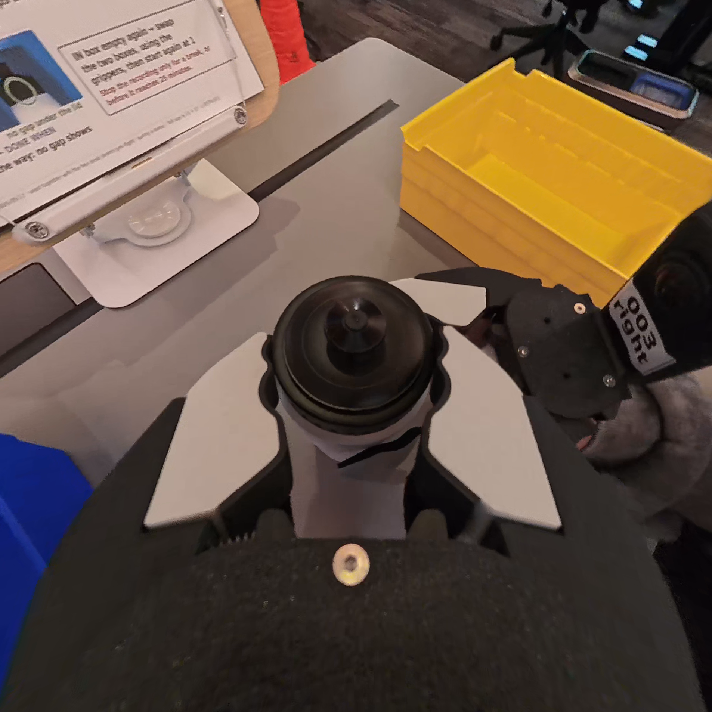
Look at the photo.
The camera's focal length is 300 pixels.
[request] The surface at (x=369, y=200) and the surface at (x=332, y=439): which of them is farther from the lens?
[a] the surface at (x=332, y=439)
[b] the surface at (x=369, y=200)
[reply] [b]
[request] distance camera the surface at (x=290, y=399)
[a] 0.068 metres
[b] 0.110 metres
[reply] [b]
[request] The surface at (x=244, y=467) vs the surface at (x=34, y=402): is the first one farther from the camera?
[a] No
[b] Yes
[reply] [a]
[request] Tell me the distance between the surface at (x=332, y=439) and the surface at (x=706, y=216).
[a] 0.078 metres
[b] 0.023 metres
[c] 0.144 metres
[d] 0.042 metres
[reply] [c]
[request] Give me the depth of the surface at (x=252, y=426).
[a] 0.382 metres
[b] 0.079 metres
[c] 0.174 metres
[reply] [b]
